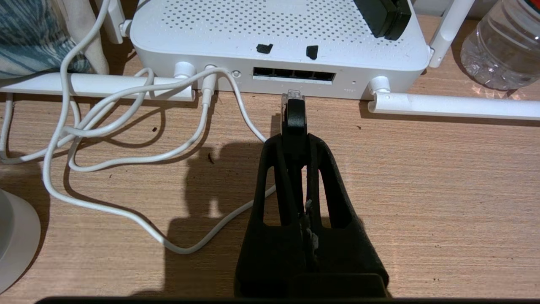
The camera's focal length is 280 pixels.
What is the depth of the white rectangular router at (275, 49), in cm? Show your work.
Real size ≈ 19.4 cm
Opposite edges: (136, 49), (430, 49)
Apparent size = 430 - 136 = 294 px
Distance from the camera = focal length · real size / apparent size = 280 · 19.4 / 294 = 18.5 cm
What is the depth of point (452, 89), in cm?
22.1
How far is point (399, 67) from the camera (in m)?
0.179
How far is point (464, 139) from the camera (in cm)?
19.8
